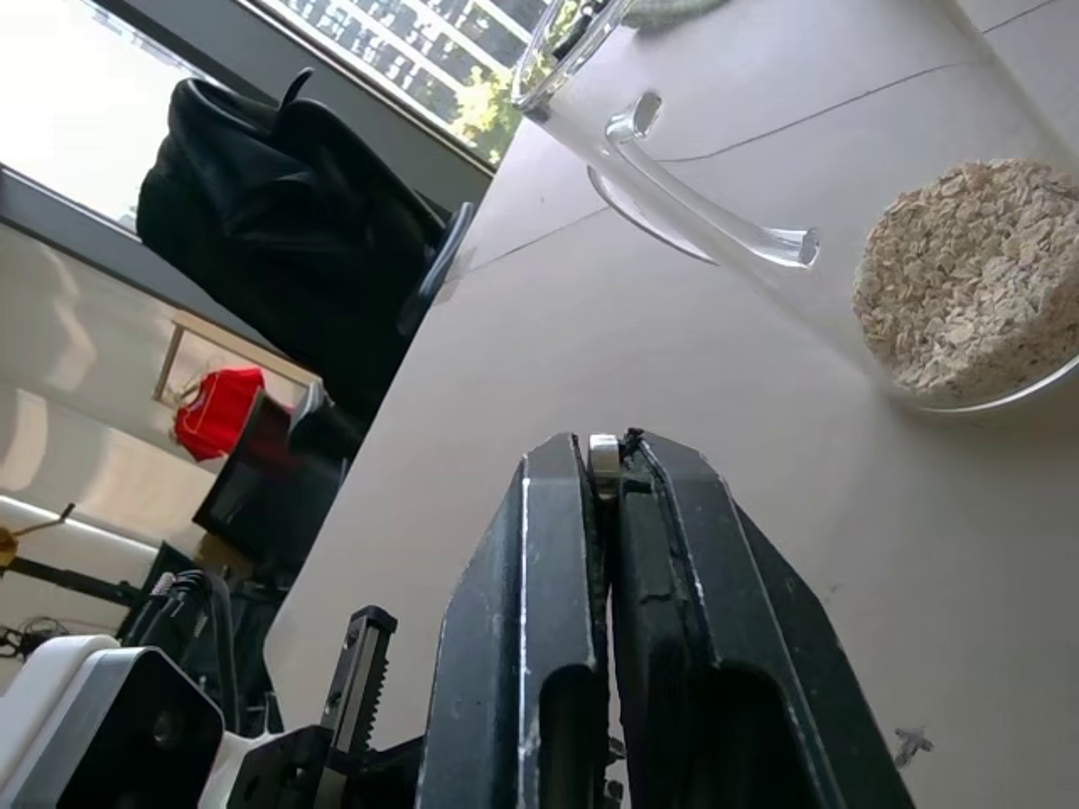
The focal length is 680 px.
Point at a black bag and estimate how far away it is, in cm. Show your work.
Position in the image: (287, 235)
Endpoints: (228, 307), (365, 143)
Apparent size = √((365 − 228)² + (307 − 143)²) = 214 px
Real size ≈ 32.7 cm
Depth = focal length × real size / apparent size = 680 × 32.7 / 214 = 103.9 cm
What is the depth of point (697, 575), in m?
0.06
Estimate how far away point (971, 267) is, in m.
0.15
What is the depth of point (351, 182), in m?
1.00
